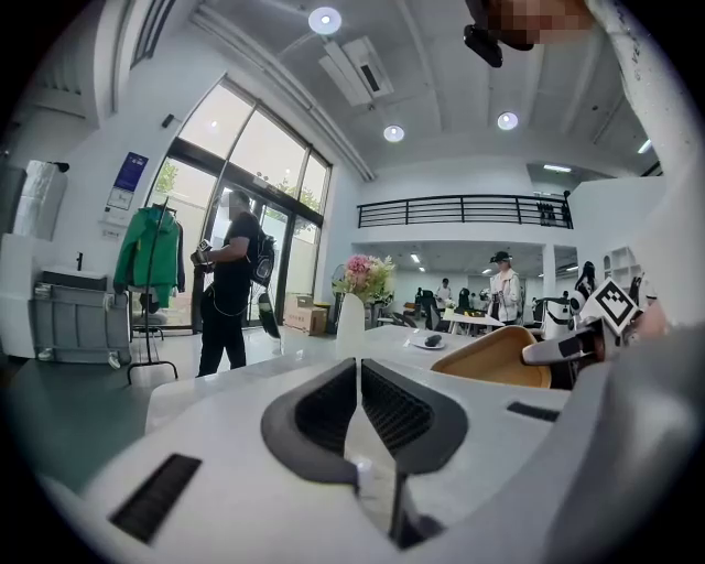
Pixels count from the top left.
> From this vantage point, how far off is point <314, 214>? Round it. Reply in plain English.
That's 3.7 m.
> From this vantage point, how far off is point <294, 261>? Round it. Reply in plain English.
That's 3.4 m.
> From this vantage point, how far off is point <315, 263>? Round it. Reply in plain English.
That's 3.9 m.
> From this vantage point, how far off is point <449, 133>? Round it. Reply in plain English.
That's 3.5 m.
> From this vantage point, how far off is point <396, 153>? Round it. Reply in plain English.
That's 4.3 m.
